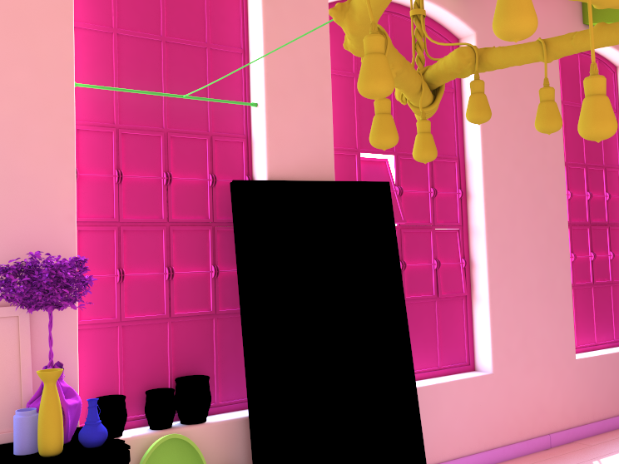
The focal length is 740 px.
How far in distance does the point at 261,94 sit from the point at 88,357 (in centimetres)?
198

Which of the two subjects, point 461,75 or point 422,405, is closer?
point 461,75

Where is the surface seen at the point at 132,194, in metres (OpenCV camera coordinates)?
(-1.08, -0.23, 4.59)

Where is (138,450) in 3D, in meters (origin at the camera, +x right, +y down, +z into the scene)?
(-0.97, 1.24, 4.30)

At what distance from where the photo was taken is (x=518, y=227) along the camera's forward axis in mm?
6209

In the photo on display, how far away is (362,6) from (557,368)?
16.6ft

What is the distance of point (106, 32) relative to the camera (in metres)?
4.56

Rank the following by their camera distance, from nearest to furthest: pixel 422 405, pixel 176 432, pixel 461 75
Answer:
1. pixel 461 75
2. pixel 176 432
3. pixel 422 405

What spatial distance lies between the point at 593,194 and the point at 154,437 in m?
4.92

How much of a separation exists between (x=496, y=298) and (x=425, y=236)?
80cm

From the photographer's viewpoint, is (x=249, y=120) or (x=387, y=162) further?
(x=387, y=162)

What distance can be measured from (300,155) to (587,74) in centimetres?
379

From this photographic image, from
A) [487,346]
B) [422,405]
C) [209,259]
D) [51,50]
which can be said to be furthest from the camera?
[487,346]

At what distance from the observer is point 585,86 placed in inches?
75.9

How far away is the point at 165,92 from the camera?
4.73 metres

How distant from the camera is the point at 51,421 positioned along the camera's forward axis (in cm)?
345

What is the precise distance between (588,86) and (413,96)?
1150 mm

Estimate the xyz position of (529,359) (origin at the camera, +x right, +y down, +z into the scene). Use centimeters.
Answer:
(187, 108, 619)

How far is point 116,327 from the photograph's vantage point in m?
4.49

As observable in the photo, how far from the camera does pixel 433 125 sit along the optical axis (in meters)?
6.03

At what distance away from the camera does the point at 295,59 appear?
5.04 m

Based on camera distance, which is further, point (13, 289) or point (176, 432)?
point (176, 432)

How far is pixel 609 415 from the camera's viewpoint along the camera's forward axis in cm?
675
